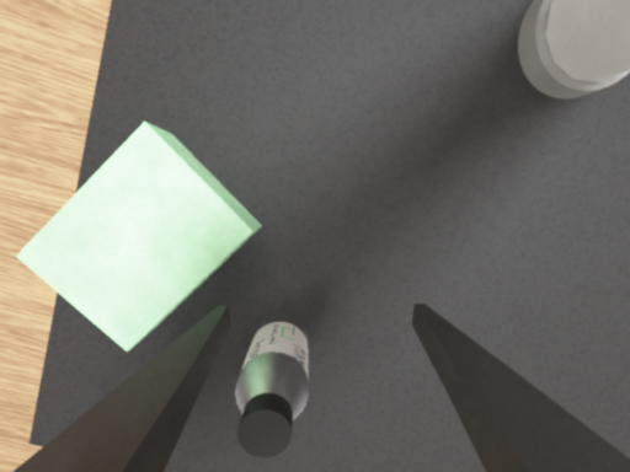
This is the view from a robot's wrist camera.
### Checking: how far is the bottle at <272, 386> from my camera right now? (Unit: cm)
16.2 cm

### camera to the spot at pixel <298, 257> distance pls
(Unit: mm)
235 mm

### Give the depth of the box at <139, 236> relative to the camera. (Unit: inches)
7.5 in

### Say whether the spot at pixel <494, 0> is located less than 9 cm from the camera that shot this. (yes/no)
no

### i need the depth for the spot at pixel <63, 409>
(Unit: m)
0.250 m

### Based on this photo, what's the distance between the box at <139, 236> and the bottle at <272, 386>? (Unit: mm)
137 mm

